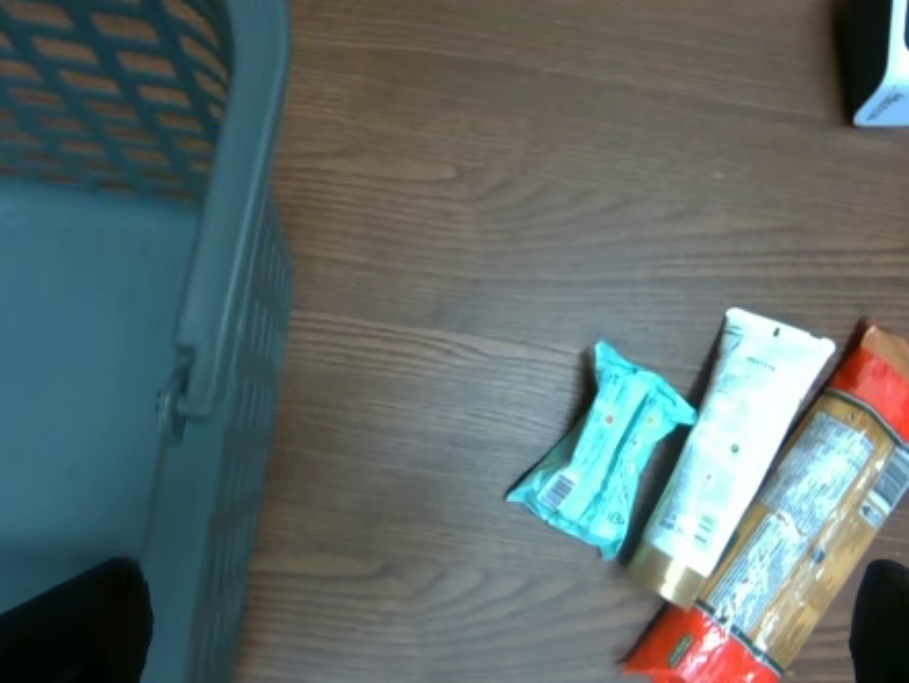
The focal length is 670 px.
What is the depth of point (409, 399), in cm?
46.6
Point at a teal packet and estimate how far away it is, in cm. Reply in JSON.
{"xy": [578, 490], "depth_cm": 43.8}
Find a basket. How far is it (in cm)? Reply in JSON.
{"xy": [60, 296], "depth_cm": 43.7}
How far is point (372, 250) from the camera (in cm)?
47.6
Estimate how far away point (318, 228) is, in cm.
47.4
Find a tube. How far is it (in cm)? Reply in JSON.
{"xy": [773, 355], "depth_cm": 46.6}
